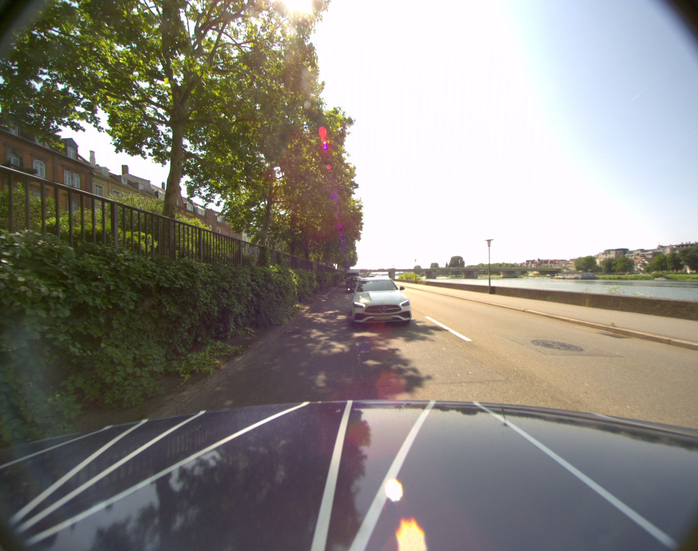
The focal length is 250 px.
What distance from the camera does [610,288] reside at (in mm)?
10812

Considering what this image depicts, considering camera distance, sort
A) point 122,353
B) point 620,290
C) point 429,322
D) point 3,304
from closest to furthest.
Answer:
point 3,304
point 122,353
point 429,322
point 620,290

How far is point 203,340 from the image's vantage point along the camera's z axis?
5027 mm

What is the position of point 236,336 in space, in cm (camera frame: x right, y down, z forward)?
(-287, 147, 616)

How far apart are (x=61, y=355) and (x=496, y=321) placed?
10287mm

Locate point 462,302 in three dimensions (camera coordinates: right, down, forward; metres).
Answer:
(6.90, 1.46, 15.06)

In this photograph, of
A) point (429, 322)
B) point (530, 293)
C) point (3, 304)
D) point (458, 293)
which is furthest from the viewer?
point (458, 293)

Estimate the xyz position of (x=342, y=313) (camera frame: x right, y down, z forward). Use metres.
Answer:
(-0.34, 1.57, 10.82)

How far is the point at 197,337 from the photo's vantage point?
16.0 ft

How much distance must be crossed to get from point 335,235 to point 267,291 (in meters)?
24.5

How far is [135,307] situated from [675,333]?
12076mm

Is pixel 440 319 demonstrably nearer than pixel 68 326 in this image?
No

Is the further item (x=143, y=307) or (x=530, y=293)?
(x=530, y=293)

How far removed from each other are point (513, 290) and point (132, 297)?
1766 centimetres

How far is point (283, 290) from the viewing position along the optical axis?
29.9 ft

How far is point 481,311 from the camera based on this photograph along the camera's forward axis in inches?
437

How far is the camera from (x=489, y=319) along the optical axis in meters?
9.03

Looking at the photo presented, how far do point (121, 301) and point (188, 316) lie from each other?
1.18 m

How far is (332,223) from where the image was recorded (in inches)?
1044

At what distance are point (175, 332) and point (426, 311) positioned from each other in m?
9.18

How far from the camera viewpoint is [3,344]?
6.78 feet

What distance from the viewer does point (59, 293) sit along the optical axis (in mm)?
2617

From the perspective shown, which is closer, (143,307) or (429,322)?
(143,307)
